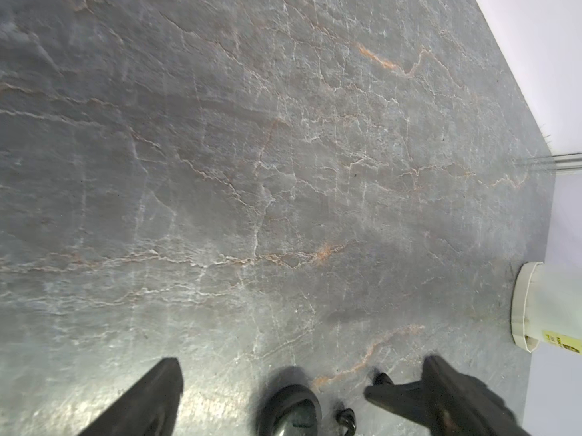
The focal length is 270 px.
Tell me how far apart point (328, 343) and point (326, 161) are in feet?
0.464

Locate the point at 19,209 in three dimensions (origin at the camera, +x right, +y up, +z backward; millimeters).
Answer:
(-117, 3, -117)

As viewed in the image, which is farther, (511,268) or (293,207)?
(511,268)

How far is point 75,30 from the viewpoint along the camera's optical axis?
126 mm

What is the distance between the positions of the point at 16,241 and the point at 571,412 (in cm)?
93.3

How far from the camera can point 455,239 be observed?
34.6cm

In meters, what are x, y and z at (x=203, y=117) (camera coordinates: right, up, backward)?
(-0.051, 0.055, -0.160)

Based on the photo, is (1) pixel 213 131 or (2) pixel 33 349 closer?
(2) pixel 33 349

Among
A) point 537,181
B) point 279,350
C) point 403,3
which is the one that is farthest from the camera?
point 537,181

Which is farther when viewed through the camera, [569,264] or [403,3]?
[569,264]

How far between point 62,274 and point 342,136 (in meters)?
0.199

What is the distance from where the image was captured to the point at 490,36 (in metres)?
0.386

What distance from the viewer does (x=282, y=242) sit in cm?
19.5

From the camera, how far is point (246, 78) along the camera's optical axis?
0.175 metres

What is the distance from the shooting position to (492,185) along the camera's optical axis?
411mm

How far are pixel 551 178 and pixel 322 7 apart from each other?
71.7 cm

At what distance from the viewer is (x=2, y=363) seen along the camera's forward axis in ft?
0.381

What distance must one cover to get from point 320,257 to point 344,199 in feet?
0.167

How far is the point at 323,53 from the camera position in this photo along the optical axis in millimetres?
210

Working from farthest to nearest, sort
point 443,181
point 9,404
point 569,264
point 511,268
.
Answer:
1. point 569,264
2. point 511,268
3. point 443,181
4. point 9,404

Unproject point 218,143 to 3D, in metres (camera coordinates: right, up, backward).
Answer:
(-0.044, 0.042, -0.165)

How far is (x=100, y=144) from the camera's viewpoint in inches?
5.22

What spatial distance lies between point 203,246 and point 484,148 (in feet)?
1.373
